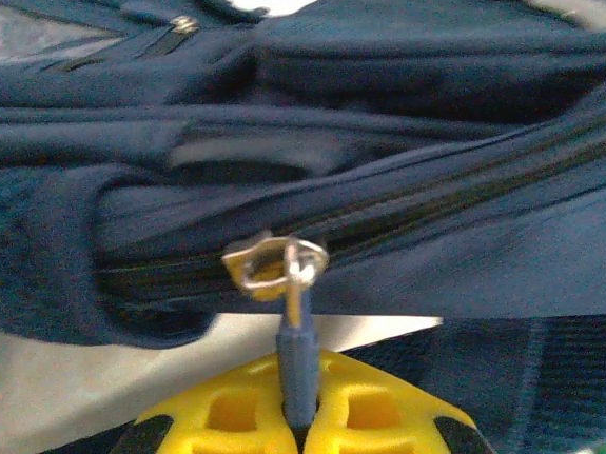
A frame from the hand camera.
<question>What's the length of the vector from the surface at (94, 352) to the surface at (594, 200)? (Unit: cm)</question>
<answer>18.8</answer>
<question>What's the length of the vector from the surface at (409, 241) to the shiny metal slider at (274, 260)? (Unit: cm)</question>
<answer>2.4</answer>
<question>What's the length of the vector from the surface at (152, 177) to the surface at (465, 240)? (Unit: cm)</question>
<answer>6.0</answer>
